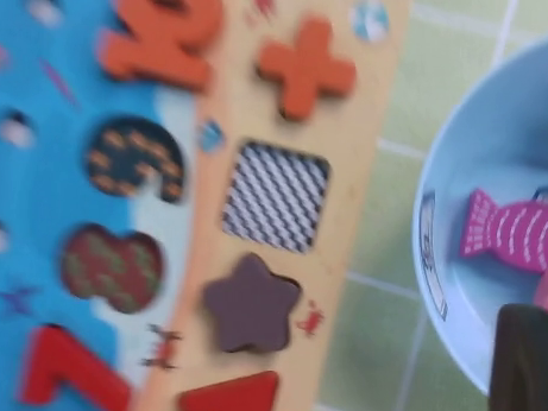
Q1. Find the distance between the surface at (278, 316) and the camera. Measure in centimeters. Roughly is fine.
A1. ~26cm

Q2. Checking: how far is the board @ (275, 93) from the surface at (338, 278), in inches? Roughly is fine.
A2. ~3in

